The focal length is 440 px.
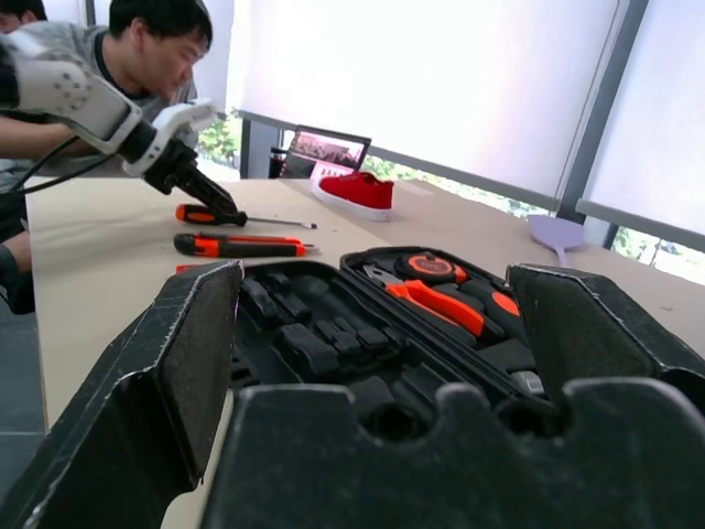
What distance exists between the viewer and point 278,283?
0.377 metres

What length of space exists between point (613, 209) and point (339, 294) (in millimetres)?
636

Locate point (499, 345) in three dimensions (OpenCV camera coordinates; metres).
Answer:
(0.112, 0.060, 0.318)

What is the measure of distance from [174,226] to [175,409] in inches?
19.65

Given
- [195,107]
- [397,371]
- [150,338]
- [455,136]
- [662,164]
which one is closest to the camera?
[150,338]

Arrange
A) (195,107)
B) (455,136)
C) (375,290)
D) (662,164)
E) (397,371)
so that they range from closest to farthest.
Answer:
(397,371) < (375,290) < (195,107) < (662,164) < (455,136)

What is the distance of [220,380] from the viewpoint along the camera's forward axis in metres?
0.081

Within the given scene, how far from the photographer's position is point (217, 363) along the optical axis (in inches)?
3.14

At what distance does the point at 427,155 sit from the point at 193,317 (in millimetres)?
1013

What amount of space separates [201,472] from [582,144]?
895mm

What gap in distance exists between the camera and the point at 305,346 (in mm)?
287

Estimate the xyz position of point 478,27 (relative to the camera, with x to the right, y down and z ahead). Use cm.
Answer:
(27.6, -49.8, 90.5)

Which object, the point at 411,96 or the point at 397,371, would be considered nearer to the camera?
the point at 397,371

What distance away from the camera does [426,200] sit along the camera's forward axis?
0.926 m

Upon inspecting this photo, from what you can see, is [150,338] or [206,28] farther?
[206,28]

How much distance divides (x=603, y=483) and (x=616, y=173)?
0.879 meters

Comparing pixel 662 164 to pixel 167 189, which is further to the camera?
pixel 662 164

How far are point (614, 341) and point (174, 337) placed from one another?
0.065 metres

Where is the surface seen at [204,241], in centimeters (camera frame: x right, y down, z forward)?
(-14.5, -2.2, 43.9)

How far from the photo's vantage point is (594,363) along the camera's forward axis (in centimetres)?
6.9

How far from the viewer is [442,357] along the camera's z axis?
0.295 metres

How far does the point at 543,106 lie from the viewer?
2.737ft

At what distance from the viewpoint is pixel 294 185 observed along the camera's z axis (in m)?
0.864
